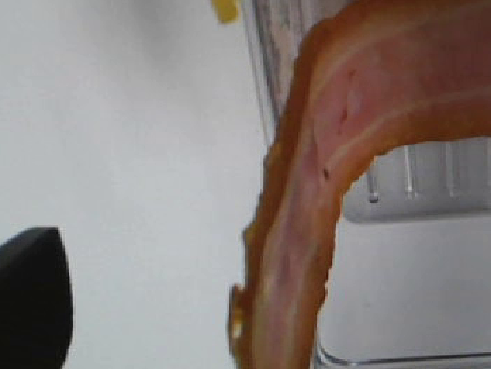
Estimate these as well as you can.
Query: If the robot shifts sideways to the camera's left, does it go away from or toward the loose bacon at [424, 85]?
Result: Away from
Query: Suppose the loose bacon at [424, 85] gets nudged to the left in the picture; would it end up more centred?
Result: Yes
